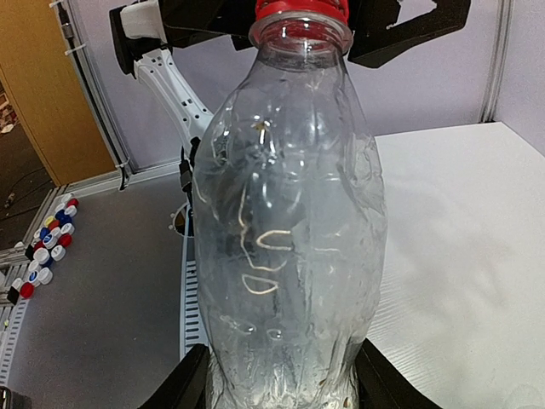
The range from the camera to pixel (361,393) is 0.074 meters.
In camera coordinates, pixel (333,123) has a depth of 0.072 meters.
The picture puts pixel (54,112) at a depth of 0.875 meters.
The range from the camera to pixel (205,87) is 0.586 meters.
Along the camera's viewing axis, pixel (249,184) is 0.070 meters out.
